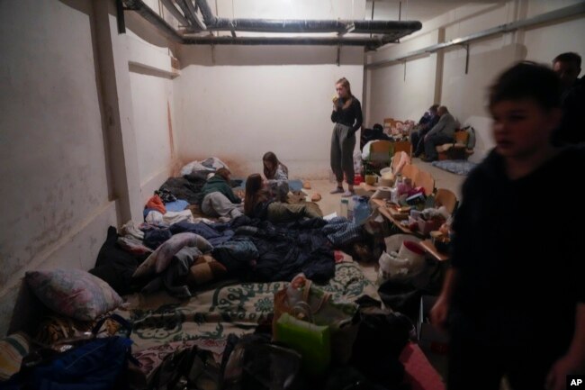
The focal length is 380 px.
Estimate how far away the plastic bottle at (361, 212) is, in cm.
367.6
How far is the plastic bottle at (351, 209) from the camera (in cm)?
400.6
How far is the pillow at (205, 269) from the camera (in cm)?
282.6
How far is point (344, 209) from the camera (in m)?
4.262
